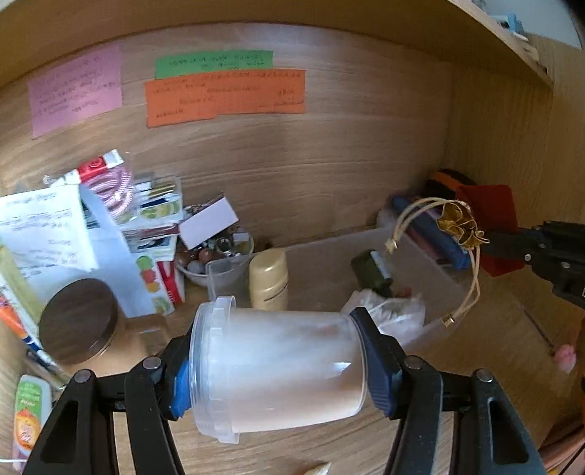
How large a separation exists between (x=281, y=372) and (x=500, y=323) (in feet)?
1.30

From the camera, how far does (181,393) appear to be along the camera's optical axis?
0.07 metres

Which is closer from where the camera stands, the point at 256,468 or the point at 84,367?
the point at 84,367

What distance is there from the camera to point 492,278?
14.55 inches

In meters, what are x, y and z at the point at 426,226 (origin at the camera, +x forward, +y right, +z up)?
(0.395, 0.228, 0.020)

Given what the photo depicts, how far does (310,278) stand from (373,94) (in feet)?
0.97

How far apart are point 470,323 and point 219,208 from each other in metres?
0.38

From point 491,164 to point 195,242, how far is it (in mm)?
498

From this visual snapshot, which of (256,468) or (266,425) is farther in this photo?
(256,468)

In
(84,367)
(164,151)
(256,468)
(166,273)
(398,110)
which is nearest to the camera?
(84,367)

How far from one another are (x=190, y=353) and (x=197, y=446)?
0.18 meters

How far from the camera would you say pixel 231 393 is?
0.07 m

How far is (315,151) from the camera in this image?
0.37m

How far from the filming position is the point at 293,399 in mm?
79

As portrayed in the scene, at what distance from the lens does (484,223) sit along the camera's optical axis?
137mm

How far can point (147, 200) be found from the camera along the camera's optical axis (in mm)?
250

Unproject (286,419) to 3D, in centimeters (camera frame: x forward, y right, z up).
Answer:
(7.9, -0.2, -6.8)

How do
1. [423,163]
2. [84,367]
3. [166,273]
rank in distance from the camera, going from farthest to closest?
[423,163] > [166,273] > [84,367]

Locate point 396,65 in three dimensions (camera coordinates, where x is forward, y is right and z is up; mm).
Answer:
(322, 169, 279)

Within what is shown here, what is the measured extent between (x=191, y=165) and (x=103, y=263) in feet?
0.57

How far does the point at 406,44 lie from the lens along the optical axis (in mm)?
296

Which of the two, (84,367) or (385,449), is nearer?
(84,367)

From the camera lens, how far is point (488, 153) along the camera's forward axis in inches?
13.63
